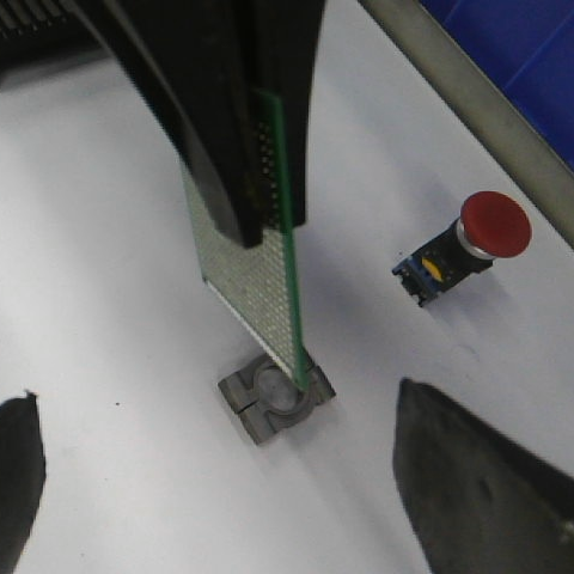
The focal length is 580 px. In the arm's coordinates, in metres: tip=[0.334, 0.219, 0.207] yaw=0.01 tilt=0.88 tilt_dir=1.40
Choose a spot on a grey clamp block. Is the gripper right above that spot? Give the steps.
Grey clamp block: pixel (257, 391)
Going straight down, the gripper lands at: (135, 530)
Error right in the image ~ 0.059 m
Error up in the image ~ 0.063 m
Image right, in the arm's axes = (cos(yaw), sin(yaw)) = (cos(0.01), sin(0.01)) = (1.000, 0.010)
Image up, in the arm's axes = (-sin(yaw), cos(yaw)) = (-0.010, 1.000)
Move = error right * image right + error up * image up = 0.059 * (1.000, 0.010) + 0.063 * (-0.010, 1.000) = (0.058, 0.064) m
Goal = tip + move = (0.334, 0.219) + (0.058, 0.064) = (0.392, 0.283) m
Distance to move = sqrt(0.058**2 + 0.064**2) = 0.086 m
Lined up (within 0.02 m)? 0.086 >= 0.02, so no
